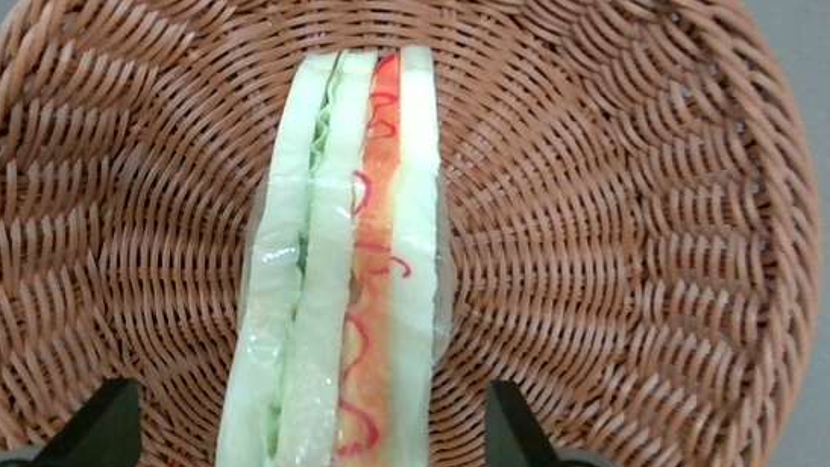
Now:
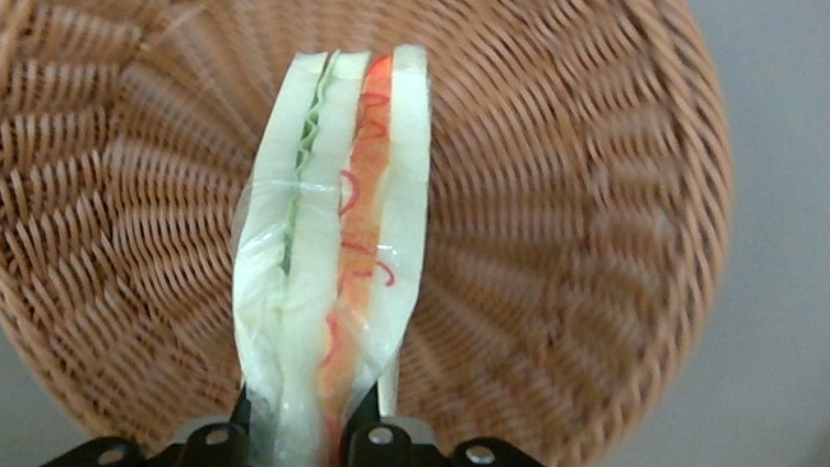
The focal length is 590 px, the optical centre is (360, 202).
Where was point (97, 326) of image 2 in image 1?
[61, 361]
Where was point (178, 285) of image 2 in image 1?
[165, 328]
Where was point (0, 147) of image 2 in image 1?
[5, 132]
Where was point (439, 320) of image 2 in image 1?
[455, 423]
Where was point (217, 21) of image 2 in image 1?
[283, 45]
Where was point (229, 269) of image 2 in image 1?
[232, 320]
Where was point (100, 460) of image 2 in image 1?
on the gripper
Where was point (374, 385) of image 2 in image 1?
moved
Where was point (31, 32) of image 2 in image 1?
[79, 9]
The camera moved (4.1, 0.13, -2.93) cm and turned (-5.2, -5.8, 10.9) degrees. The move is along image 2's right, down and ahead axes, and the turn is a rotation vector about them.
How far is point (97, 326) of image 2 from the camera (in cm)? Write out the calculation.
Same point in image 1: (61, 361)
Lens distortion: small
Without the rotation = (61, 361) rotated by (5.2, 5.8, -10.9) degrees = (166, 344)
Parallax in x = 166 - 97 = 69 px
Pixels from centre = 166 - 360 = -194 px
Depth = (focal length * move right - pixels from centre * move ahead) / parallax = (590 * 4.1 - (-194) * (-2.93)) / 69 = (2419 - 568.42) / 69 = 1850.58 / 69 = 26.8 cm
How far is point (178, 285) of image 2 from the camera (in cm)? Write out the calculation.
Same point in image 1: (165, 328)
Lens distortion: small
Without the rotation = (165, 328) rotated by (5.2, 5.8, -10.9) degrees = (253, 298)
Parallax in x = 253 - 178 = 75 px
Pixels from centre = 253 - 360 = -107 px
Depth = (focal length * move right - pixels from centre * move ahead) / parallax = (590 * 4.1 - (-107) * (-2.93)) / 75 = (2419 - 313.51) / 75 = 2105.49 / 75 = 28.1 cm
